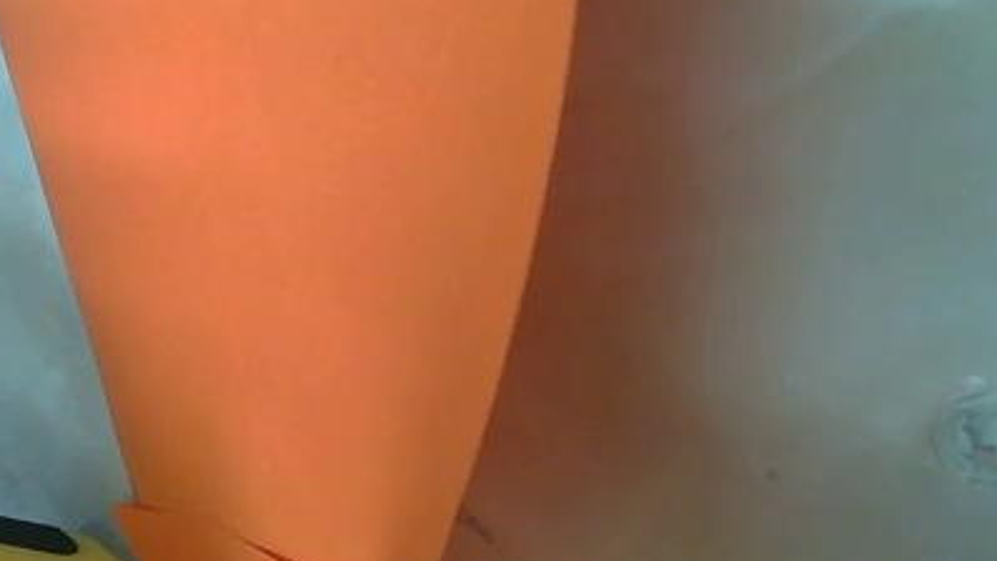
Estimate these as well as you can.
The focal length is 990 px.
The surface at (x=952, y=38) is 0.0 centimeters above the work surface.
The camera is 6.6 centimeters above the work surface.
